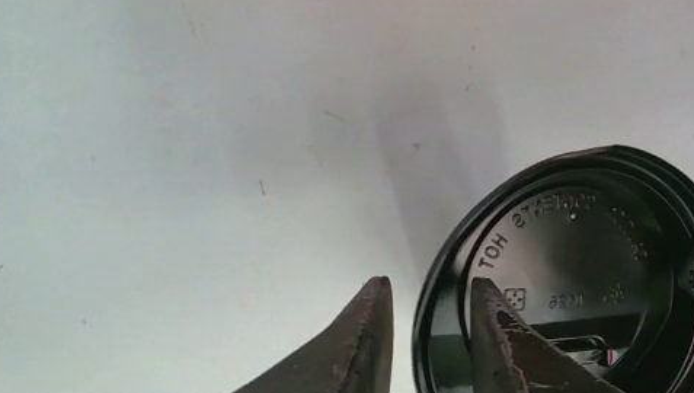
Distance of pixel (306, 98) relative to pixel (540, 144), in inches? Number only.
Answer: 6.5
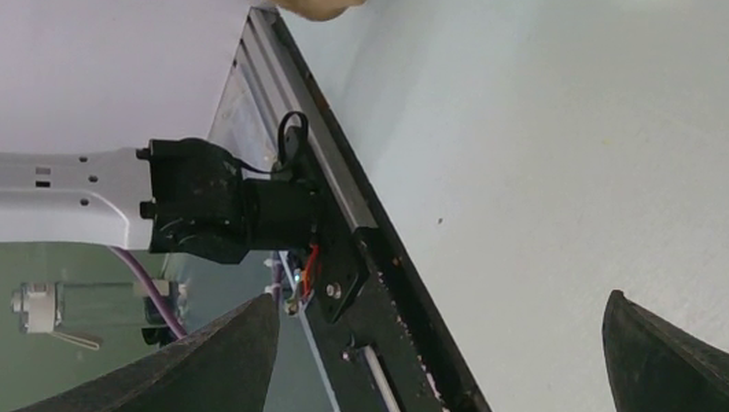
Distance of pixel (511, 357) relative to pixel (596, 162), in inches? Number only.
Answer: 4.9
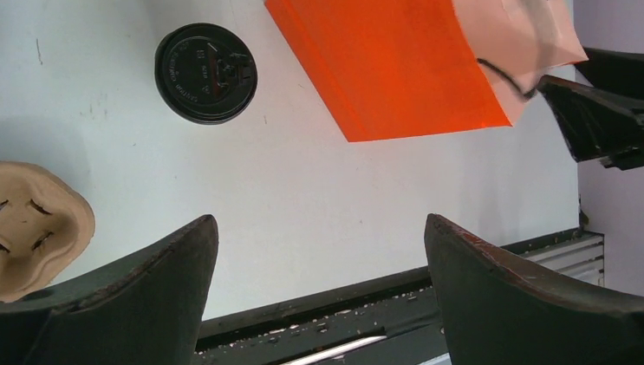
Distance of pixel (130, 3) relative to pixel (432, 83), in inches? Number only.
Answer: 13.2
